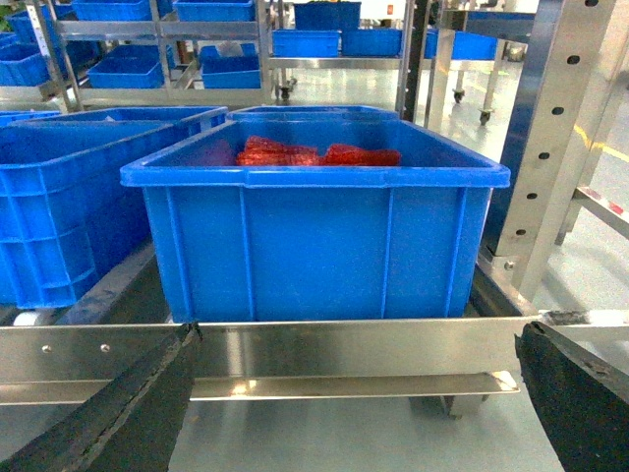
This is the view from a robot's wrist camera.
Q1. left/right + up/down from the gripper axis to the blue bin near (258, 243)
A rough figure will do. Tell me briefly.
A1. You'd move 7 cm left and 11 cm down.

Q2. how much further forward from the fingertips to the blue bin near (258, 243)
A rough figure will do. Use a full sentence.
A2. In the gripper's forward direction, the gap from the tips to the blue bin near (258, 243) measures 24 cm.

